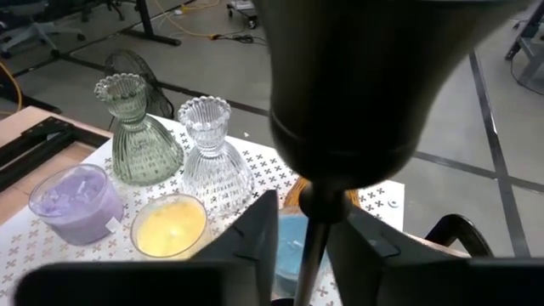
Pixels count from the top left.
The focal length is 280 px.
State whether the yellow candle jar at <171, 235> appears left or right of the gripper.
Left
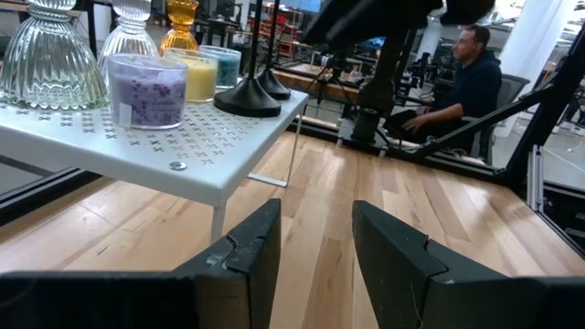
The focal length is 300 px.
State whether the purple candle jar at <147, 78> appears left or right of the gripper.
Left
